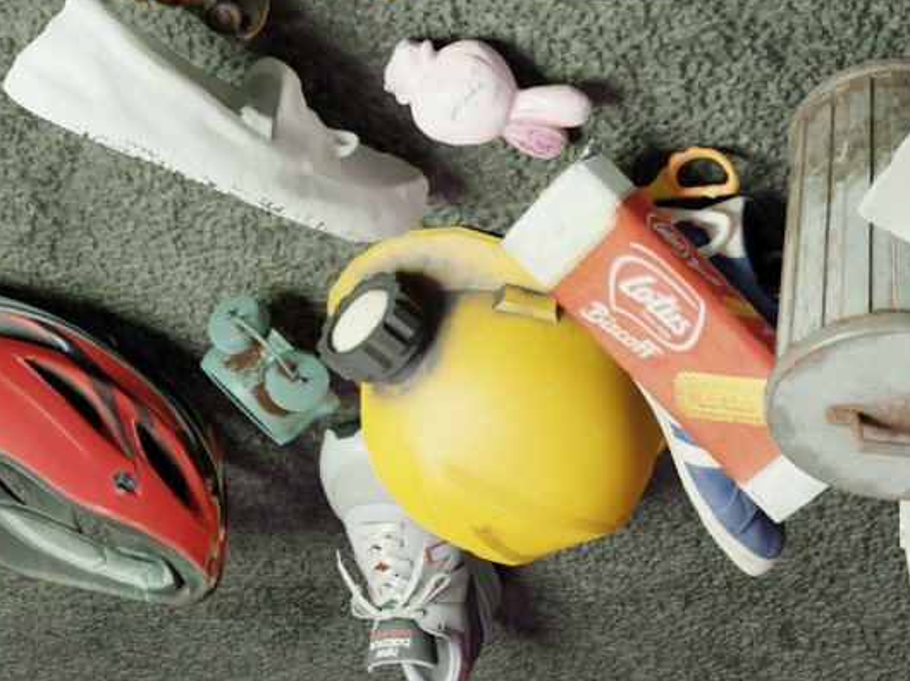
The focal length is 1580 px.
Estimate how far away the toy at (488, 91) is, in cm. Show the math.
Opposite edges: (391, 56), (566, 145)
Real span ≈ 10.6 cm
Span in pixels = √((566 - 391)² + (145 - 56)²) = 196 px
Distance from the camera = focal length × real span / span in pixels = 1580 × 10.6 / 196 = 85.4 cm
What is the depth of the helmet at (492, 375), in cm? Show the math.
Opposite edges: (349, 262), (607, 535)
Real span ≈ 23.6 cm
Span in pixels = √((607 - 349)² + (535 - 262)²) = 376 px
Distance from the camera = focal length × real span / span in pixels = 1580 × 23.6 / 376 = 99.2 cm
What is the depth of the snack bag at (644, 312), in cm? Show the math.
Opposite edges: (541, 192), (825, 487)
Real span ≈ 22.3 cm
Span in pixels = √((825 - 541)² + (487 - 192)²) = 409 px
Distance from the camera = focal length × real span / span in pixels = 1580 × 22.3 / 409 = 86.1 cm
